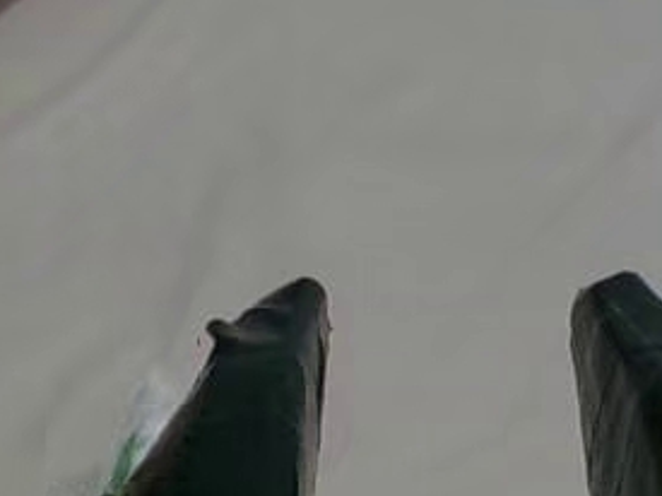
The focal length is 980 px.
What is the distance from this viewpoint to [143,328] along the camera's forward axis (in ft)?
1.692

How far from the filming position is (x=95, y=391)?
0.490 meters

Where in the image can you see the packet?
(126, 465)

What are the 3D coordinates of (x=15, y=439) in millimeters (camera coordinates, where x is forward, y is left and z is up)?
(471, 148, -90)

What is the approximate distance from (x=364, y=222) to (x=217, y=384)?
493 mm

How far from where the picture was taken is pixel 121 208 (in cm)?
57.7

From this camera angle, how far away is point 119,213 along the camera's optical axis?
1.882 ft

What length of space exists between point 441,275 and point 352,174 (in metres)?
0.095

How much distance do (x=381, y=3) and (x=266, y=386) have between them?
2.258 ft

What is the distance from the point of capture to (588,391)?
3.95 inches

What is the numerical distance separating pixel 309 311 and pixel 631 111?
1.985ft

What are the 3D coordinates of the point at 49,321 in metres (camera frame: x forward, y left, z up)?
(0.519, 0.147, -0.038)

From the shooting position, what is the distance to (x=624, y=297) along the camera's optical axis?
0.096 meters

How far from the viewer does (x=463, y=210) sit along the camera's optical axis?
1.908 ft

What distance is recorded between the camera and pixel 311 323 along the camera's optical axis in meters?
0.094
